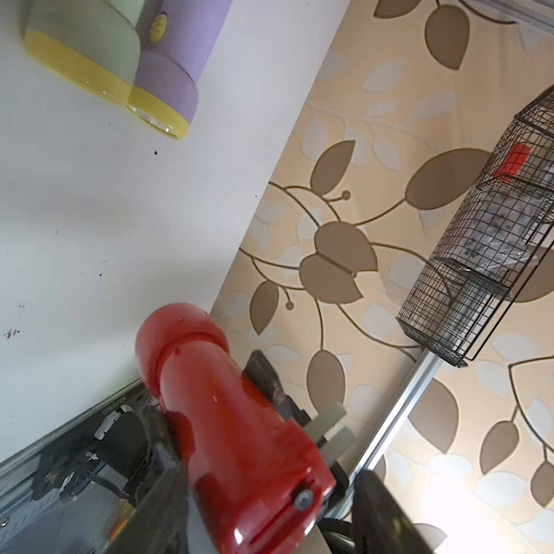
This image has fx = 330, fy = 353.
From the wrist camera, does the purple flashlight at pixel <184, 32> show up left or right of the gripper?
My answer: left.

In camera terms, does the TCP go up or down to point at the purple flashlight at pixel <184, 32>?
Move the hand up.

If the end effector travels 10 inches straight along where it's pointed, does it stop short of the purple flashlight at pixel <184, 32>?
nope

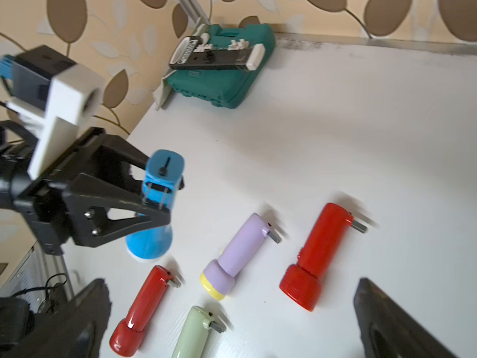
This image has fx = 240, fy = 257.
From the wrist camera, does the red flashlight at pixel <128, 336> show up left or right of the gripper?
My answer: left.

In camera terms, does the TCP go up or down to point at the red flashlight at pixel <128, 336>?
Move the hand down.

If the end effector travels 40 inches straight along where it's pointed, does it stop short of the green tool case at pixel <220, 87>?
nope

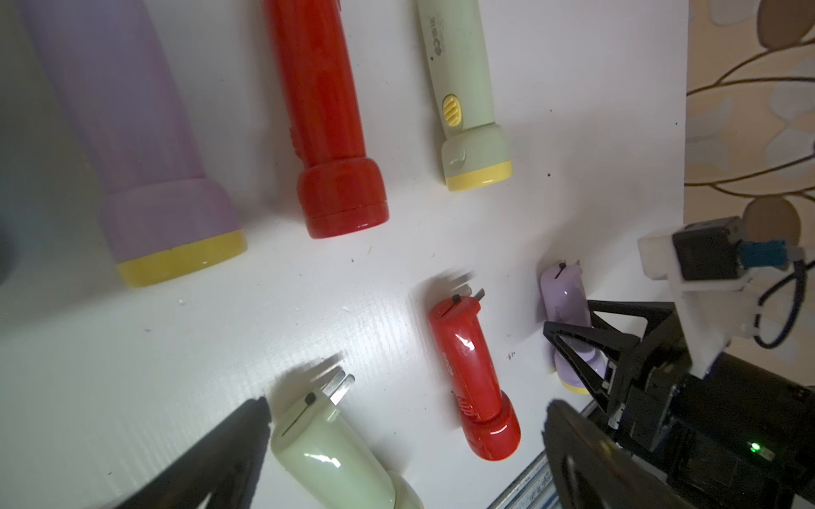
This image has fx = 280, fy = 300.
From the wrist camera, does the red flashlight at pixel <490, 425> show up left or right of the gripper?
My answer: right.

In camera terms, does the TCP go up or down to point at the red flashlight at pixel <490, 425>?
Move the hand down.

If the end effector travels 6 inches straight along where it's pointed, does it stop short of the red flashlight at pixel <490, 425>?
nope

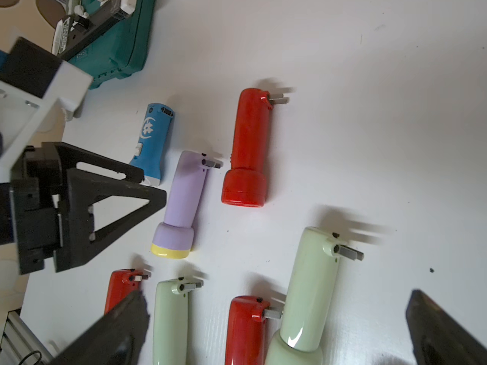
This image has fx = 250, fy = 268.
From the wrist camera, does the red flashlight at pixel <246, 183> show up left or right of the gripper?
My answer: left.

If the end effector travels 10 inches straight along where it's pointed, does it stop short of the red flashlight at pixel <246, 183>?
nope

